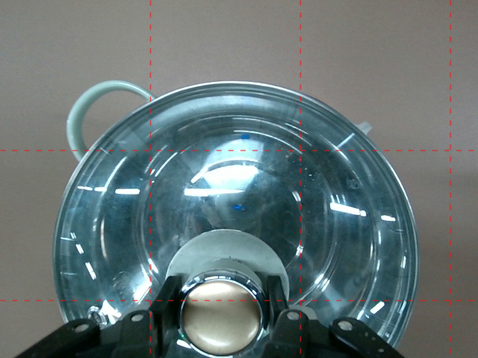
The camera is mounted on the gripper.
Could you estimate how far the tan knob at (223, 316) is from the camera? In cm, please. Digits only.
13.7
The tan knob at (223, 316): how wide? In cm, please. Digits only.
3.7
